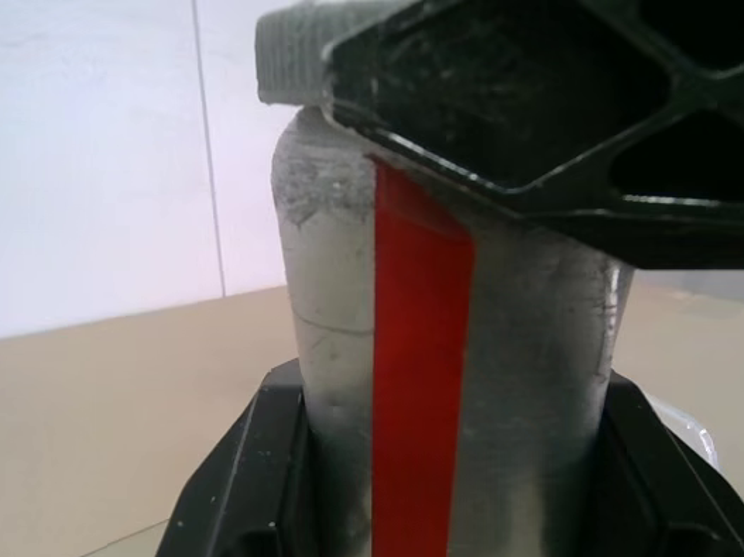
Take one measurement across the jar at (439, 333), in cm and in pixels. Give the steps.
Physical span ≈ 3.8 cm
Edges: (298, 345), (619, 318)
Span in the image = √((619 − 298)² + (345 − 318)²) = 322 px
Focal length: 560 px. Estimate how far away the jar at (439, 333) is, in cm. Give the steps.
Depth = focal length × physical span / span in the image = 560 × 3.8 / 322 = 6.6 cm
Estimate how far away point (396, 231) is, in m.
0.058
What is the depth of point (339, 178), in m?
0.059
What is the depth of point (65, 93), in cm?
61.7
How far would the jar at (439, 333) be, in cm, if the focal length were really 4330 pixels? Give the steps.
Depth = focal length × physical span / span in the image = 4330 × 3.8 / 322 = 51.1 cm
